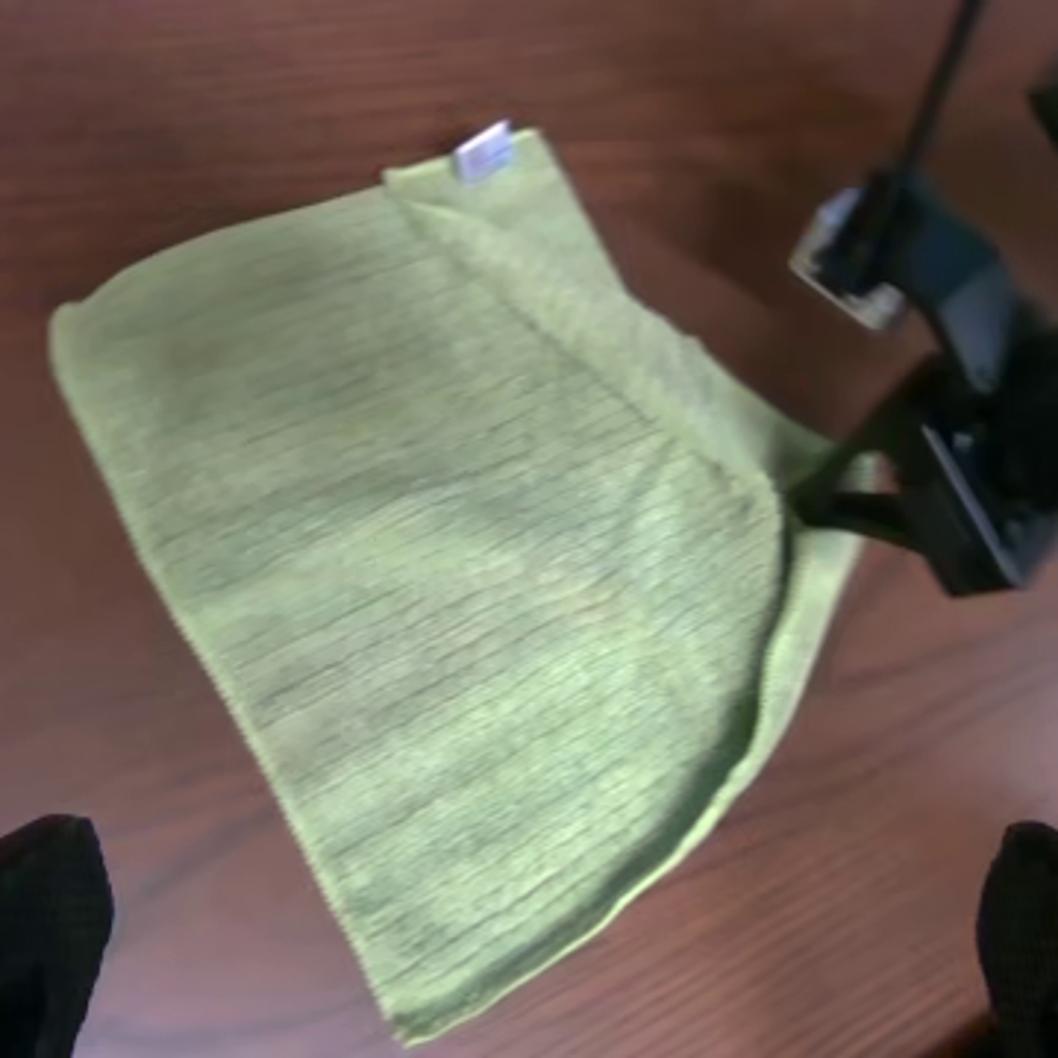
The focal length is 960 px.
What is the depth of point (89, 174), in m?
0.35
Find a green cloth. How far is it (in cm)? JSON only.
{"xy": [448, 471], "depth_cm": 36.9}
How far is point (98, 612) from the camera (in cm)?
32.0
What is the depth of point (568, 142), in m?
0.42
